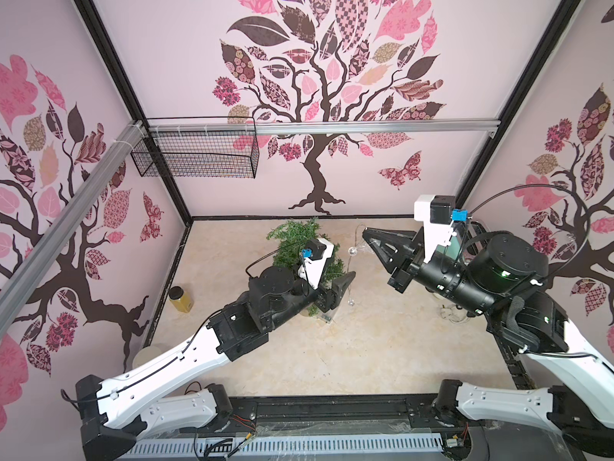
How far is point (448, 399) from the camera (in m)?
0.65
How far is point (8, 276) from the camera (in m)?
0.52
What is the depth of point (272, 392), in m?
0.79
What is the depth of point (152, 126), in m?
0.94
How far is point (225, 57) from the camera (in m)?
0.80
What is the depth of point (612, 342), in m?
0.63
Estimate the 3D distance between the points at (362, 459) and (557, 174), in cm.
90.4
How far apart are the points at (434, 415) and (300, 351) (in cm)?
40.4
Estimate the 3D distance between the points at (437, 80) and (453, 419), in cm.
93.8
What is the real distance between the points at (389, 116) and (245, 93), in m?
0.48
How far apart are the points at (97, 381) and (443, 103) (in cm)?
113.4
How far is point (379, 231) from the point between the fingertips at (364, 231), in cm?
2.6
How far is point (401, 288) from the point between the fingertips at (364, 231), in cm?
10.9
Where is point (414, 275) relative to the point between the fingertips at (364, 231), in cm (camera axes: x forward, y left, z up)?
-7.2, -5.5, -6.5
